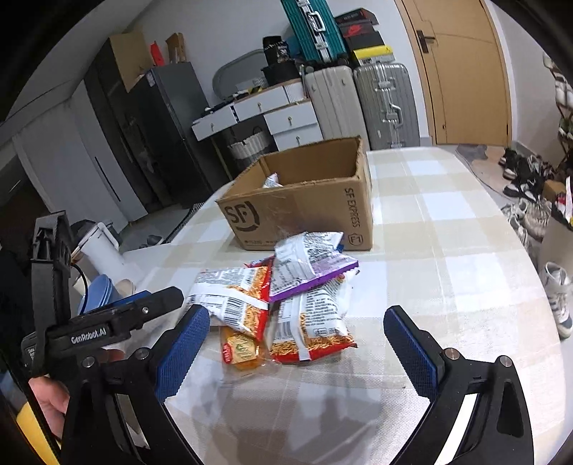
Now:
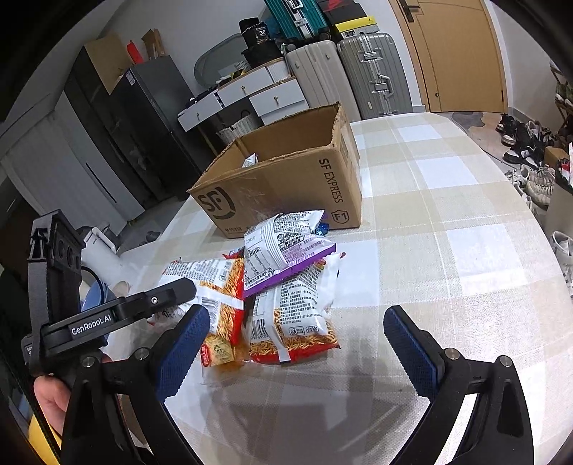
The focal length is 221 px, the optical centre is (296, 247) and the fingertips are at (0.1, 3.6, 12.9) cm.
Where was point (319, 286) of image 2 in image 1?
[338, 296]
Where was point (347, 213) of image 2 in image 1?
[362, 236]
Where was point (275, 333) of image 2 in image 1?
[299, 334]
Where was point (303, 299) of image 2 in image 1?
[327, 305]
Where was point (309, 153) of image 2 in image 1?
[338, 182]
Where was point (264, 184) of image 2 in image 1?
[291, 204]
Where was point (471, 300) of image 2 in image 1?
[464, 316]
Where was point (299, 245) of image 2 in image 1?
[327, 259]
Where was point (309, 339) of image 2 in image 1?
[330, 340]
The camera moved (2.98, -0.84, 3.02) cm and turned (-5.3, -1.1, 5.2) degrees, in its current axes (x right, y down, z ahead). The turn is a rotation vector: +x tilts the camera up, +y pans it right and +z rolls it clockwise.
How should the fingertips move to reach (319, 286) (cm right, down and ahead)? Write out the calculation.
In image 1: (338, 296)
Lens distortion: small
With the camera's turn undone = (338, 296) rotated by (5.3, 1.1, -5.2) degrees = (345, 271)
Disparity in x = 345 - 319 = 26 px
Pixels from centre = 345 - 296 = 49 px
Depth = (focal length * move right - pixels from centre * move ahead) / disparity = (221 * 2.98 - 49 * 3.02) / 26 = (658.58 - 147.98) / 26 = 510.6 / 26 = 19.6 cm
Right of the camera = (x - centre x) * depth / focal length = (319 - 296) * 19.6 / 221 = 2.0 cm
Down from the camera = (y - centre y) * depth / focal length = (286 - 247) * 19.6 / 221 = 3.5 cm
Offset = (right, down, depth) - fingertips = (2.0, 3.5, 19.6) - (0.1, 3.6, 12.9) = (1.9, -0.1, 6.7) cm
Between the fingers? no
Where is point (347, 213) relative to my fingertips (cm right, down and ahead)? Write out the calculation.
In image 1: (362, 236)
Lens distortion: small
With the camera's turn undone = (362, 236) rotated by (5.3, 1.1, -5.2) degrees = (365, 209)
Disparity in x = 365 - 347 = 18 px
Pixels from centre = 365 - 296 = 69 px
Depth = (focal length * move right - pixels from centre * move ahead) / disparity = (221 * 2.98 - 69 * 3.02) / 18 = (658.58 - 208.38) / 18 = 450.2 / 18 = 25.0 cm
Right of the camera: about 6.0 cm
Down from the camera: about -4.1 cm
Offset = (right, down, depth) - fingertips = (6.0, -4.1, 25.0) - (0.1, 3.6, 12.9) = (5.9, -7.7, 12.1) cm
Between the fingers? no
